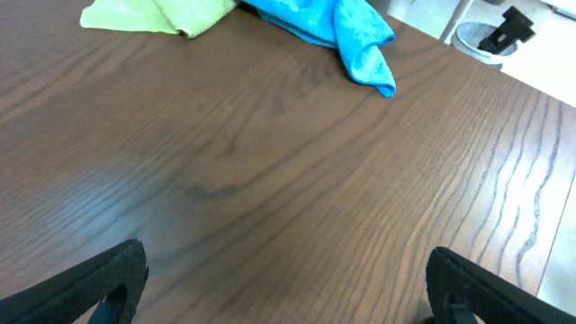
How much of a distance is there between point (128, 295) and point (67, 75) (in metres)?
0.33

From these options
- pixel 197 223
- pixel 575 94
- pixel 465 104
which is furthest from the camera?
pixel 575 94

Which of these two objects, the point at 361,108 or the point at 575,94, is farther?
the point at 575,94

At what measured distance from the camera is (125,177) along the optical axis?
0.25 metres

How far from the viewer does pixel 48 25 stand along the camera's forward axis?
1.178 feet

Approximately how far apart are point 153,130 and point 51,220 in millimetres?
110

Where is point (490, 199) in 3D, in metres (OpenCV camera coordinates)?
(0.194, 0.037, 0.274)

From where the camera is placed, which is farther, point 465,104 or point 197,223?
point 465,104

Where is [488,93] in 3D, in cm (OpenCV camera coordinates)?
(25.5, -8.5, 36.4)

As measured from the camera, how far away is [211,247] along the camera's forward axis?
22.6 cm

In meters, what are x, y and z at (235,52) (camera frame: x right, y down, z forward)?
(-0.062, -0.134, 0.362)

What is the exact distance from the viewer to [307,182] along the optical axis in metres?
0.27

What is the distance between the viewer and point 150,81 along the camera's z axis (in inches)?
12.65

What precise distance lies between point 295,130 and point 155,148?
5.39 inches

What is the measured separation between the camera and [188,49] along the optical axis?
35.8cm

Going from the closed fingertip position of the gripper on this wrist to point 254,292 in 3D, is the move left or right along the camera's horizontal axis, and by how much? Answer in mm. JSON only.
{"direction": "left", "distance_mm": 22}

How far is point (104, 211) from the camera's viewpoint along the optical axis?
0.23m

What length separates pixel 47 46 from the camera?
0.34 metres

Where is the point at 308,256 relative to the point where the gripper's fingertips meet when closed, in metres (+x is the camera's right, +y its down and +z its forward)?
(0.018, 0.041, 0.134)

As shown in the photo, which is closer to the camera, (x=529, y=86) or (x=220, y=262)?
(x=220, y=262)

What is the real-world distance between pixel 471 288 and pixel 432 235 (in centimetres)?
19.4

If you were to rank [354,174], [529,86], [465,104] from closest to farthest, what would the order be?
[354,174] → [465,104] → [529,86]

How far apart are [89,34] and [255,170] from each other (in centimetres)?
28.3

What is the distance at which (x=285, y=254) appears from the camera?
22.9 cm

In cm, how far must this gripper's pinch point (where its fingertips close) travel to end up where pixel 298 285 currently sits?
13.5

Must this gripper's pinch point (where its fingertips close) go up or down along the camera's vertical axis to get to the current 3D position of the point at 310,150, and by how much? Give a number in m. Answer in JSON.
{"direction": "up", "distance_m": 0.045}

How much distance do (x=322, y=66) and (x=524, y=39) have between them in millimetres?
1417
